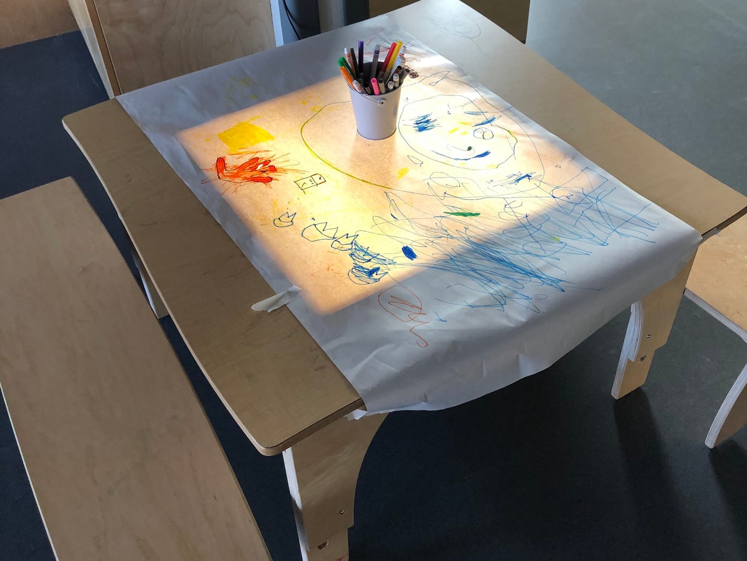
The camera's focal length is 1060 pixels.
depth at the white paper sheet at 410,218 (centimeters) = 177.6
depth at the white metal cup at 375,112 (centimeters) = 188.3
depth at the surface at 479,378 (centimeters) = 158.6
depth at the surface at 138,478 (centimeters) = 169.8
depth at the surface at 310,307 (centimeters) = 163.8
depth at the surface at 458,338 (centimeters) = 159.0
